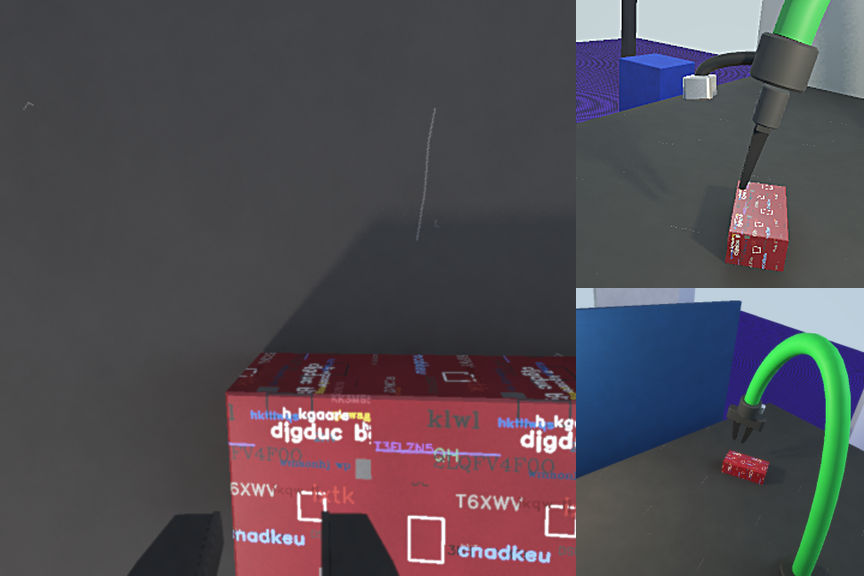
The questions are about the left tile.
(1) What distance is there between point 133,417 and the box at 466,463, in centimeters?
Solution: 12.1 cm
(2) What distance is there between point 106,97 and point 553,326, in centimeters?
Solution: 16.6 cm
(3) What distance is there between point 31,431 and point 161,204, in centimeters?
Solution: 10.4 cm
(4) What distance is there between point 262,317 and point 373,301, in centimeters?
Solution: 3.8 cm
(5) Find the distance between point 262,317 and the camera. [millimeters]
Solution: 176 mm
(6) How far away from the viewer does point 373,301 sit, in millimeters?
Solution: 168 mm
